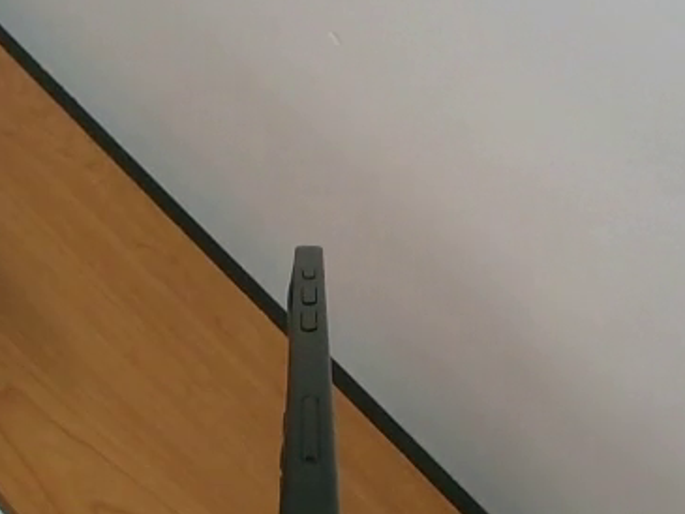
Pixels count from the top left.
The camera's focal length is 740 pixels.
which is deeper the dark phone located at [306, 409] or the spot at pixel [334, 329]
spot at pixel [334, 329]

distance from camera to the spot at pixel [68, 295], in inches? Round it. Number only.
19

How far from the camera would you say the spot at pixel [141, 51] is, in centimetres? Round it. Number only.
56

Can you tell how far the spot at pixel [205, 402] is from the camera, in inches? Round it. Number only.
19

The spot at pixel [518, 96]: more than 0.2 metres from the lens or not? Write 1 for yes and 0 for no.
1

